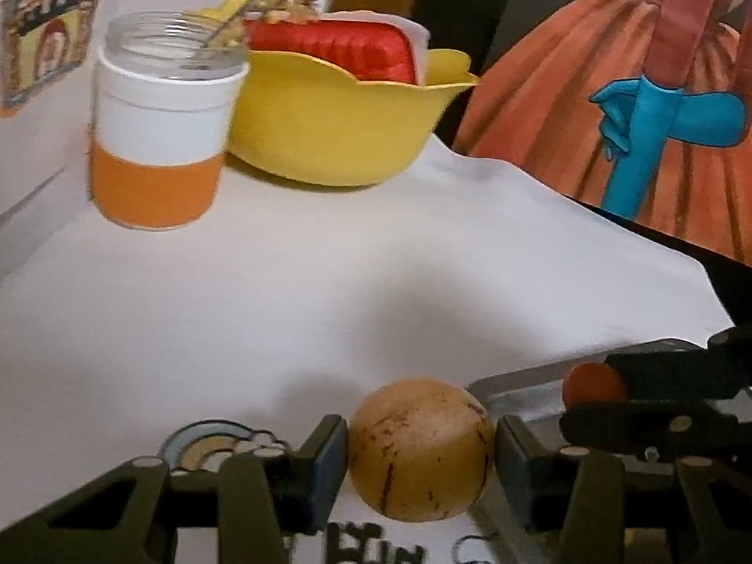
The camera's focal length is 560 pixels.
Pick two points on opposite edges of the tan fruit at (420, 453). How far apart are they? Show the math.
True size ≈ 4.2 cm
Edge pixels: (420, 378), (420, 521)
Apparent size = 521 − 378 = 143 px
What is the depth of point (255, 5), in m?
0.260
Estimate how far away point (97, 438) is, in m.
0.174
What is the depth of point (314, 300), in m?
0.285
